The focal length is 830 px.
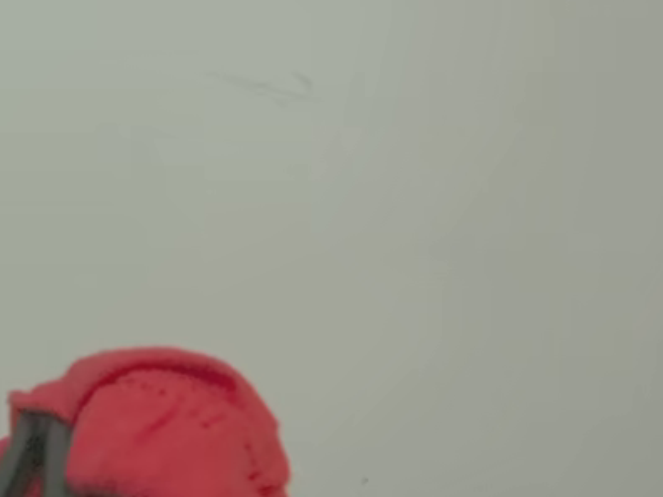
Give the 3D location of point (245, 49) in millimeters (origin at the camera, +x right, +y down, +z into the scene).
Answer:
(-57, -126, 544)

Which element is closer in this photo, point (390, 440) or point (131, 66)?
point (131, 66)

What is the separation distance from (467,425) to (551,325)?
0.317 feet

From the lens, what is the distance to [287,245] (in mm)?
568

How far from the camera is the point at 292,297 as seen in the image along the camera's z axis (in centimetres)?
57.1

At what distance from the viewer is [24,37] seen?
0.479 metres

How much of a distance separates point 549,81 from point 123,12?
30.6 cm

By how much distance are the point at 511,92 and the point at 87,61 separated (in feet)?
0.973

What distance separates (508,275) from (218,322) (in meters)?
0.221

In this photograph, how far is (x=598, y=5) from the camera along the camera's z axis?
66.0 cm

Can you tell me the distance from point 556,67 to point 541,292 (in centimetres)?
15.7

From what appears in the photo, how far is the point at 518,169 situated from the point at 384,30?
0.459ft

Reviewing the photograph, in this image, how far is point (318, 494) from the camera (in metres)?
0.587

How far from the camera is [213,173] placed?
0.541 m

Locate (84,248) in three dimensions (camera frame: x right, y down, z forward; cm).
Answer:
(-15.4, -0.3, 50.3)

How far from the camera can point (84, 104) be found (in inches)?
19.61

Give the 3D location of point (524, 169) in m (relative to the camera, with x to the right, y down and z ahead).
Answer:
(0.128, -0.052, 0.644)

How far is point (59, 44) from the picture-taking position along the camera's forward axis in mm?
489

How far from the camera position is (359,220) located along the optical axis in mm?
591
